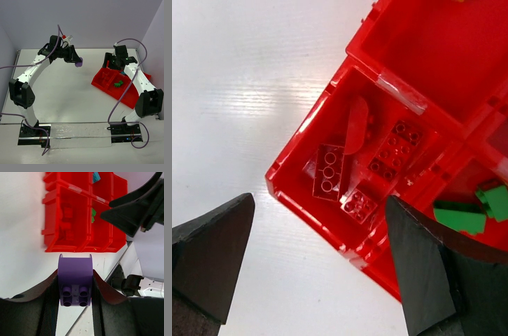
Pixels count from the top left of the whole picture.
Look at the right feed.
**The red tray at (435, 49): how far in front of the fingers, along the direction the hand points?**
18.3 centimeters

**Is the red tray at (435, 49) found on the right side of the jaws from the camera's view? Write 1 for yes and 0 for no.**
1

